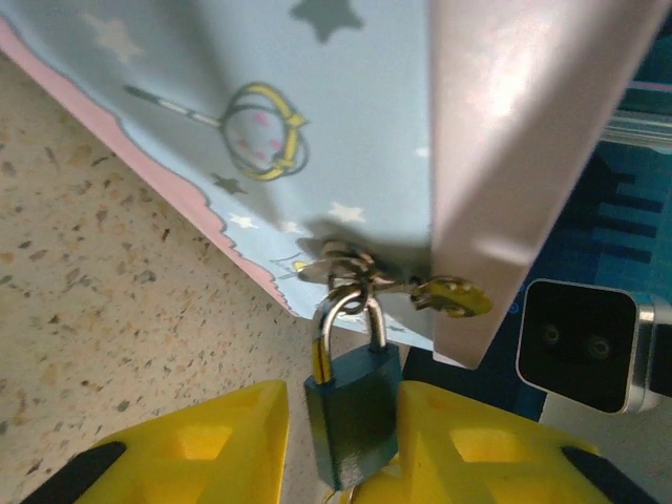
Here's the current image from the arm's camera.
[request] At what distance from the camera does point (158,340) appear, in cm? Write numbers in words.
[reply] twelve centimetres
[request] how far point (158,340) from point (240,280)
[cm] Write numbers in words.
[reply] four centimetres
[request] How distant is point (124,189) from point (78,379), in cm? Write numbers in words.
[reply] five centimetres
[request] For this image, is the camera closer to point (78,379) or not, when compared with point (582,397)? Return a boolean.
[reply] true
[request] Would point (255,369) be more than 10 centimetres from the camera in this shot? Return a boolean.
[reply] true
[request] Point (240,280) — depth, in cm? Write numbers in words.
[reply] fifteen centimetres
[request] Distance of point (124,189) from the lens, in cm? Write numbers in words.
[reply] nine centimetres
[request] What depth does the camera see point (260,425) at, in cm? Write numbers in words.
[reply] seven centimetres
